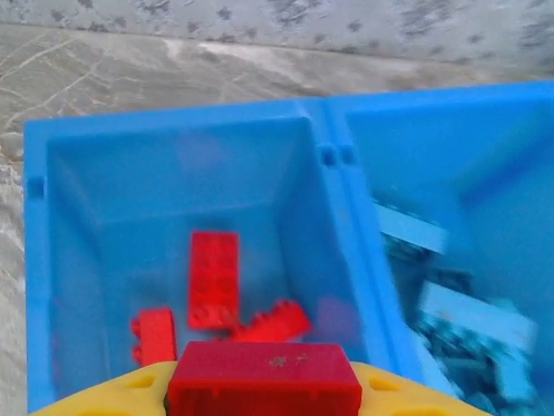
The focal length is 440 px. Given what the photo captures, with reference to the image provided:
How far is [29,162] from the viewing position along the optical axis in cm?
19.8

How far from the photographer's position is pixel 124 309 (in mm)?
282

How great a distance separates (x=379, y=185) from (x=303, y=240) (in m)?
0.104

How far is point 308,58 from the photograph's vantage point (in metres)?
0.399

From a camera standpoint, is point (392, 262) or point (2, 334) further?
point (392, 262)

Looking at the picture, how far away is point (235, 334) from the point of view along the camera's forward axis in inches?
10.36

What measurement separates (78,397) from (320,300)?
188 mm

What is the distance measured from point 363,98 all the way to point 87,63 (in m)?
0.240

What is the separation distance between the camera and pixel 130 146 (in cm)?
22.4

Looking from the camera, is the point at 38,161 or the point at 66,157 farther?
the point at 66,157

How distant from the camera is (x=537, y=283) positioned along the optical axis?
291mm

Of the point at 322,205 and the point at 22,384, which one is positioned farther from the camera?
the point at 22,384

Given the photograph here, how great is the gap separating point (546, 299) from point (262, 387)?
0.929ft

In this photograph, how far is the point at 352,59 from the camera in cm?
41.0

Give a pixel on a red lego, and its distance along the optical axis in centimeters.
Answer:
(263,373), 6.7 centimeters

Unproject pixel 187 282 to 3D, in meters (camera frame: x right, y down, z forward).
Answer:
(-0.062, 0.051, 0.296)

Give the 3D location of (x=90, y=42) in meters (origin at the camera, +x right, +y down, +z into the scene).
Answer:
(-0.157, -0.139, 0.365)

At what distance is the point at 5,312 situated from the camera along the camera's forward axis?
0.272m
